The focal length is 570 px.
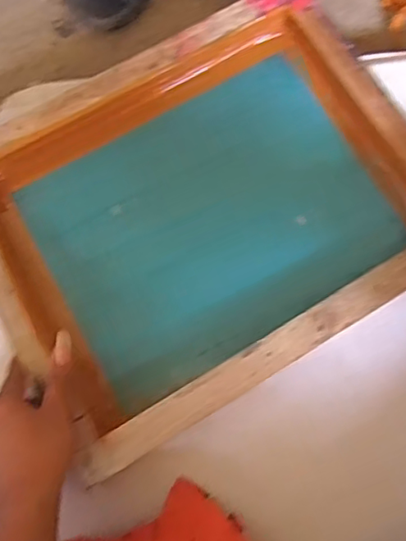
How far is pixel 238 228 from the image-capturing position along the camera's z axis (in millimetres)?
637

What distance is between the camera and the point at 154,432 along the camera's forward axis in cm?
56.2

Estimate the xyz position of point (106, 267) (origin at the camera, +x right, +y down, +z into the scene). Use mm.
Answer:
(-104, -4, 621)

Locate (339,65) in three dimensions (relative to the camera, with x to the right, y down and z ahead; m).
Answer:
(0.151, -0.228, 0.613)

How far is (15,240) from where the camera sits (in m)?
0.61

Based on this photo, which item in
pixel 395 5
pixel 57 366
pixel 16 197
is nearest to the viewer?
pixel 57 366

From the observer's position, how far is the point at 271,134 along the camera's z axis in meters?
0.64

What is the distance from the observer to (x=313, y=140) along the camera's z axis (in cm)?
63.7

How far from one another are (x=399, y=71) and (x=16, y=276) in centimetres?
50.4

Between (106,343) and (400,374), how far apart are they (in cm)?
31.7

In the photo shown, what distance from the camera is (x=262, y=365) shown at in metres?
0.57

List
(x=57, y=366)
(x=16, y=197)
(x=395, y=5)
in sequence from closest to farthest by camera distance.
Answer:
(x=57, y=366)
(x=16, y=197)
(x=395, y=5)

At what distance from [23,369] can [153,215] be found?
0.678 feet

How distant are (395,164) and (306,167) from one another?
0.10 m

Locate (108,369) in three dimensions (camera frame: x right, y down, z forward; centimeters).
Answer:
(-9.7, 10.0, 60.3)

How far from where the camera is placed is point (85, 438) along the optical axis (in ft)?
1.81

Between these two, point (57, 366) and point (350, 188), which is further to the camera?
point (350, 188)

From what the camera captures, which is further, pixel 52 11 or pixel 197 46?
pixel 52 11

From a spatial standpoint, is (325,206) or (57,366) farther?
(325,206)

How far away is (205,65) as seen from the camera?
24.60 inches

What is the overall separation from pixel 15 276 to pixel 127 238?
123mm

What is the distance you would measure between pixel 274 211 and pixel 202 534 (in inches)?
12.83

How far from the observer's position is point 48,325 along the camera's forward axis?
61.2cm
